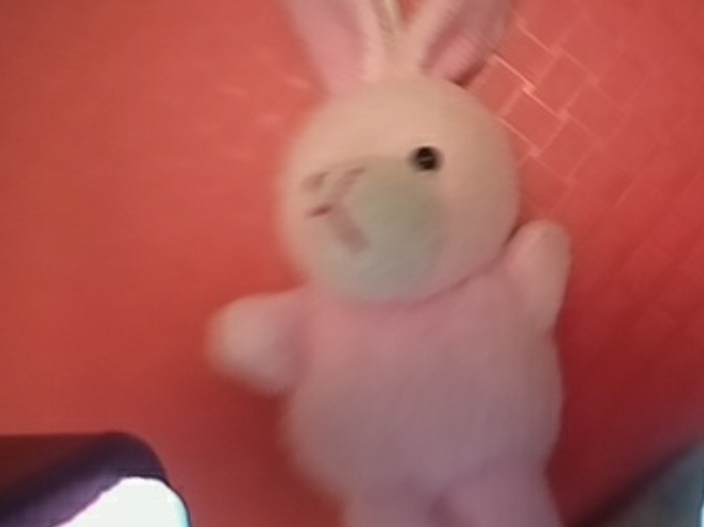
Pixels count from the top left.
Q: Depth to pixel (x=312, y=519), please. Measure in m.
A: 0.134
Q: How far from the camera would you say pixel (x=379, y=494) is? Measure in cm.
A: 9.5
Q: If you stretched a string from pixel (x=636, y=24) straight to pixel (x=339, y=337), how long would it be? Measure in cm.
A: 7.8
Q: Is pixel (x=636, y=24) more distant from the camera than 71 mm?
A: yes
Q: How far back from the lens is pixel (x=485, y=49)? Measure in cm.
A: 11.2
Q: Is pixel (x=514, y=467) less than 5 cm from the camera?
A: no
